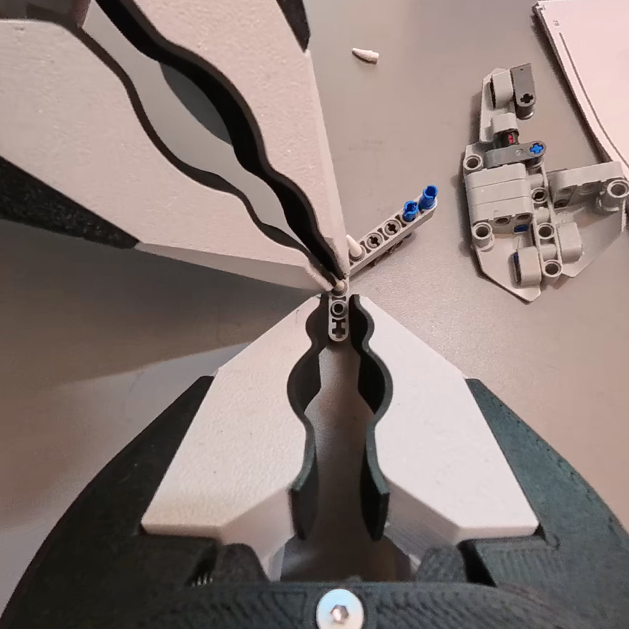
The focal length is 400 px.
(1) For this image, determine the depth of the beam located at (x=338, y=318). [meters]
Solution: About 0.146 meters from the camera.
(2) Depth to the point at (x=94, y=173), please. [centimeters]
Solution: Estimated at 8.4 centimeters.
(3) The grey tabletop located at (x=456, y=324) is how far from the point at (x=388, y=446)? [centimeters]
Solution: Approximately 9.2 centimeters.
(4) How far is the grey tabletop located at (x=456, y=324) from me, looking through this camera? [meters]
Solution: Maybe 0.154 meters.
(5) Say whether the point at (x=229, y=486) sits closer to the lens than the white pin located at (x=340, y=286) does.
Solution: yes
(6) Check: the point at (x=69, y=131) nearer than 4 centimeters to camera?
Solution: no
